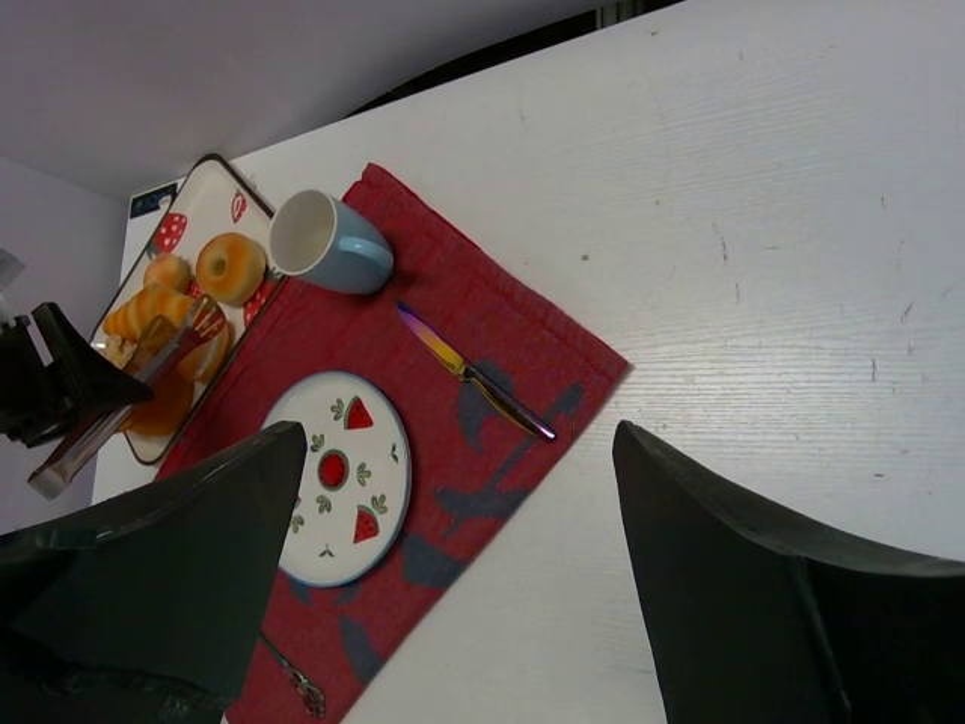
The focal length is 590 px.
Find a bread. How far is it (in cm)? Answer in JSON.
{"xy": [229, 270], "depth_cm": 67.6}
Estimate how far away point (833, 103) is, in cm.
42.9
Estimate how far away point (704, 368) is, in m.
0.442
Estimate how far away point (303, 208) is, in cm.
54.1
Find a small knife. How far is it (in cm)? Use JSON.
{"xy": [460, 368], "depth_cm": 53.5}
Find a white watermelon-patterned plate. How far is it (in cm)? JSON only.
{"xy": [356, 475], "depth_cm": 56.9}
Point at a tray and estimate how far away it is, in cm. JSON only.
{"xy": [216, 202], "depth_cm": 76.4}
